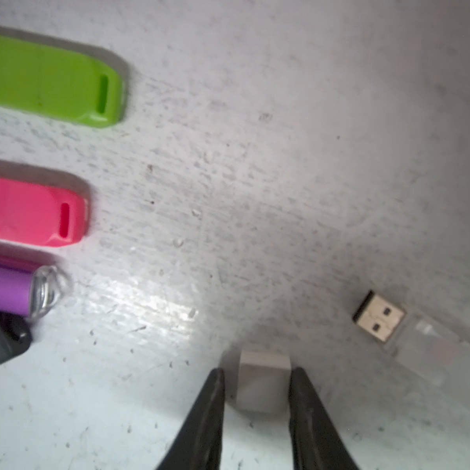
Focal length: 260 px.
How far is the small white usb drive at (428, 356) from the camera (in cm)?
8.7
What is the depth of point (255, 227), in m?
0.089
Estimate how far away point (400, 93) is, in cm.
8.2
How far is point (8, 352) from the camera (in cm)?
9.0
